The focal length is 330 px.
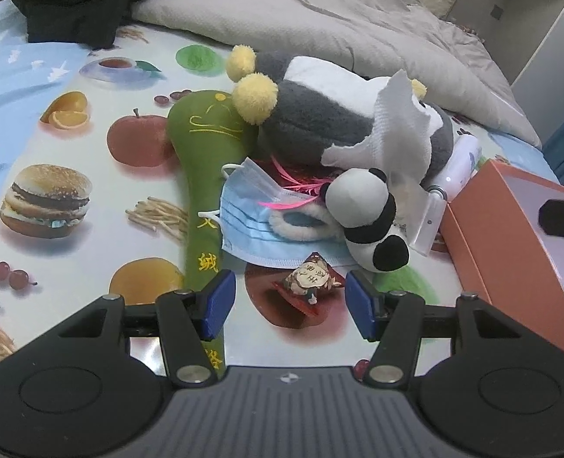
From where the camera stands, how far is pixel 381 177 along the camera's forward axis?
292 millimetres

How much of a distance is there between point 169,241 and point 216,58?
1.162 ft

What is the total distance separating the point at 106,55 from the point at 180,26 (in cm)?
15.1

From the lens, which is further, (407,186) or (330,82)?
(407,186)

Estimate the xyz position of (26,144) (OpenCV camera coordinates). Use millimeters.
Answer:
(-288, -87, 273)

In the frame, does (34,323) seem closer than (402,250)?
Yes

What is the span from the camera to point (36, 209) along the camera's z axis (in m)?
0.24

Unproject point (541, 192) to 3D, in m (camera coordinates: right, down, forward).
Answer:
(0.427, -0.050, 0.410)

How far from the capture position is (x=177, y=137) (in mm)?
305

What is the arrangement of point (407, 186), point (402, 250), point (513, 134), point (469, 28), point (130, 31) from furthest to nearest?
point (469, 28) > point (513, 134) > point (130, 31) > point (407, 186) > point (402, 250)

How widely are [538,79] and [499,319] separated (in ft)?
7.40

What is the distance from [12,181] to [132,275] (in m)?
0.17

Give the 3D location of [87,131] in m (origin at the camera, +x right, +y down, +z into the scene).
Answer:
(-0.224, -0.106, 0.313)

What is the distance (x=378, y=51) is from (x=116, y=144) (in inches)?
19.64

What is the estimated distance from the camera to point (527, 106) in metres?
1.60

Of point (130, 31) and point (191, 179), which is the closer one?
point (191, 179)

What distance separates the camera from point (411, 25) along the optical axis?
2.550 ft

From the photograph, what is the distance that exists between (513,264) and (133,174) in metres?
0.42

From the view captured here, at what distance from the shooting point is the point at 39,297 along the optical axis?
0.20 meters

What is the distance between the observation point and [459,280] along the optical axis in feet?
1.21

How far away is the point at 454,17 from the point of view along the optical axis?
1546mm

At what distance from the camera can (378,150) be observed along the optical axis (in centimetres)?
32.0

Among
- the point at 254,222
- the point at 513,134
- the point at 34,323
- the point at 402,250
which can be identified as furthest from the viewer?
the point at 513,134
